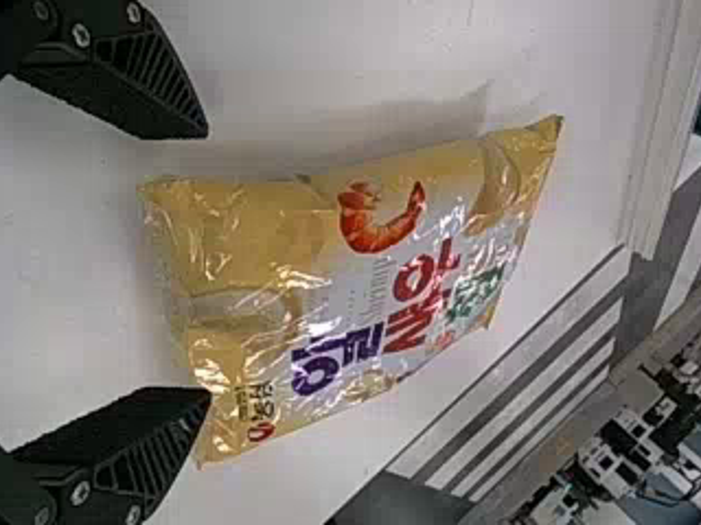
How far apart, point to point, are pixel column 691, row 401 and pixel column 618, row 467? Measure in feet. Return JSON. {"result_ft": 5.6}
I'd like the distance from the camera to pixel column 599, row 335. Measure in feet. Return JSON. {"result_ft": 13.6}
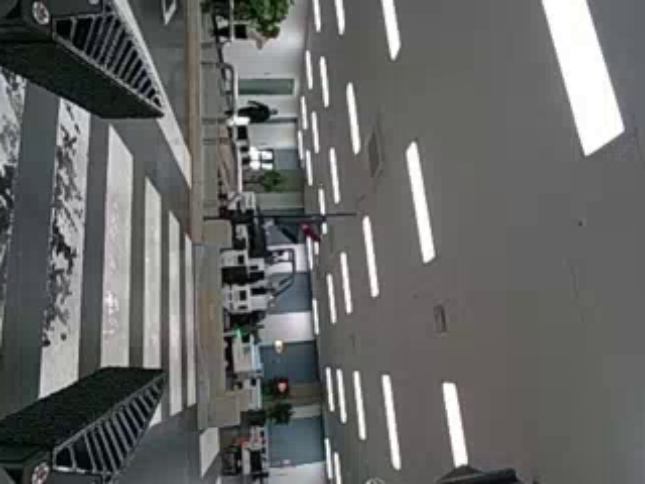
How far apart, point to point, are pixel column 208, row 128 and pixel column 178, row 299? Measure in feet. Return JSON. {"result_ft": 10.7}
I'd like the distance from the camera to pixel column 51, row 232. Measure in feet. Return JSON. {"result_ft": 7.4}
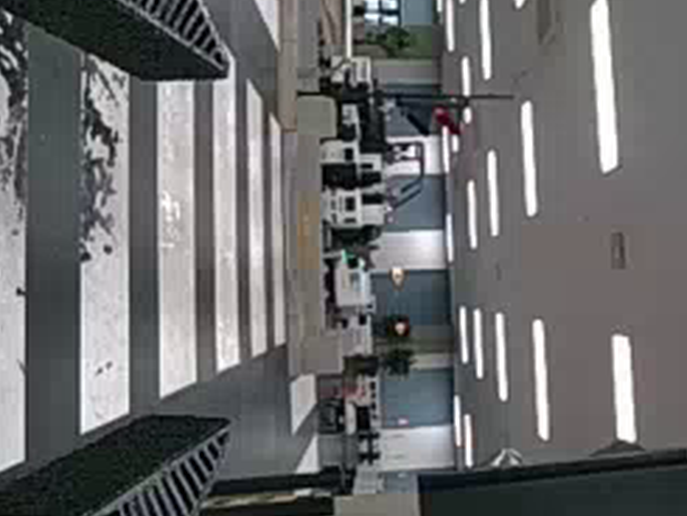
How far apart, point to point, are pixel column 88, row 405 and pixel column 433, row 377? Measure in feet. Return JSON. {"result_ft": 33.5}
I'd like the distance from the camera to pixel column 337, row 422. Measure in feet. Return JSON. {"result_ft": 33.5}
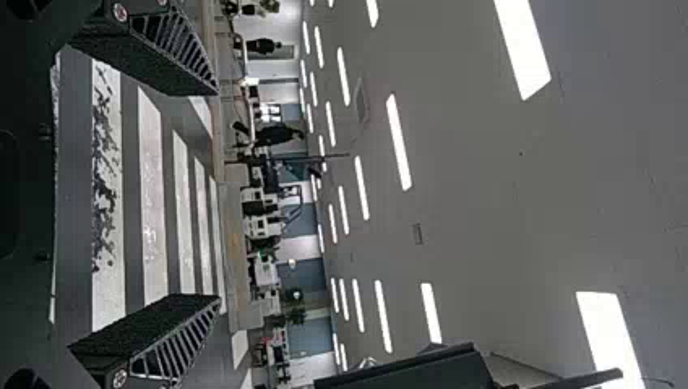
How far apart, point to point, are pixel column 599, row 268 and pixel column 159, row 287? Measure in feet. Return JSON. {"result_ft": 10.6}
I'd like the distance from the camera to pixel column 507, row 307. Measure in feet. Return JSON. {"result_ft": 8.8}
